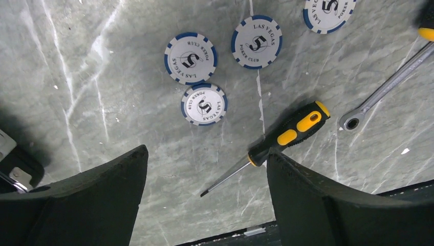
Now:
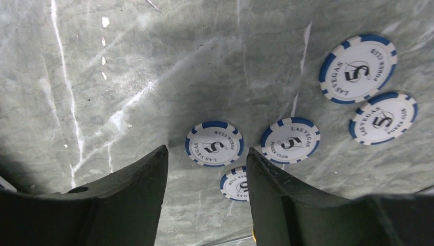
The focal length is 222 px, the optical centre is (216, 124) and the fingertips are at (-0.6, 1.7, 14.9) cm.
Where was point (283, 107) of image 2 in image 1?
[241, 7]
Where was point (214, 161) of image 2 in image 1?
[194, 77]
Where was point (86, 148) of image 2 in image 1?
[75, 86]
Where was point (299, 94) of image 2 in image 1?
out of view
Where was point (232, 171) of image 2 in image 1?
[214, 87]
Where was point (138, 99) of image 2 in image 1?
[113, 19]
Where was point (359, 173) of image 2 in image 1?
[327, 70]
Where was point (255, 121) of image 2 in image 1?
[221, 26]
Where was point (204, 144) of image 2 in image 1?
[181, 59]
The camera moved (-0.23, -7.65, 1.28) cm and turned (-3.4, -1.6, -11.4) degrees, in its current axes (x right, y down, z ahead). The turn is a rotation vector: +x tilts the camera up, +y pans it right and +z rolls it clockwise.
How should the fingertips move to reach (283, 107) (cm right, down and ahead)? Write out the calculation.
Match in image 1: (241, 7)
Lens distortion: small
Corrected for the turn = (241, 7) rotated by (3.4, 1.6, 11.4) degrees = (273, -3)
Shift in y = -3 - 107 = -110 px
Pixels from centre = -3 - 124 = -127 px
Depth = (focal length * move down - pixels from centre * move ahead) / shift = (222 * (-7.65) - (-127) * 1.28) / (-110) = (-1698.3 - (-162.56)) / (-110) = -1535.74 / (-110) = 14.0 cm
Right of the camera = (x - centre x) * depth / focal length = (283 - 216) * 14.0 / 222 = 4.2 cm
Down from the camera = (y - centre y) * depth / focal length = (107 - 124) * 14.0 / 222 = -1.1 cm
From the fingertips = (right, down, depth) - fingertips = (4.2, -1.1, 14.0) - (-0.6, 1.7, 14.9) = (4.8, -2.8, -0.9) cm
Between the fingers? no
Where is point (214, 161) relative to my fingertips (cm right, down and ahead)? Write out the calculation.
Match in image 1: (194, 77)
Lens distortion: small
Corrected for the turn = (194, 77) rotated by (3.4, 1.6, 11.4) degrees = (211, 60)
Shift in y = 60 - 161 = -101 px
Pixels from centre = 60 - 124 = -64 px
Depth = (focal length * move down - pixels from centre * move ahead) / shift = (222 * (-7.65) - (-64) * 1.28) / (-101) = (-1698.3 - (-81.92)) / (-101) = -1616.38 / (-101) = 16.0 cm
Right of the camera = (x - centre x) * depth / focal length = (214 - 216) * 16.0 / 222 = -0.1 cm
Down from the camera = (y - centre y) * depth / focal length = (161 - 124) * 16.0 / 222 = 2.7 cm
From the fingertips = (right, down, depth) - fingertips = (-0.1, 2.7, 16.0) - (-0.6, 1.7, 14.9) = (0.5, 1.0, 1.1) cm
Between the fingers? maybe
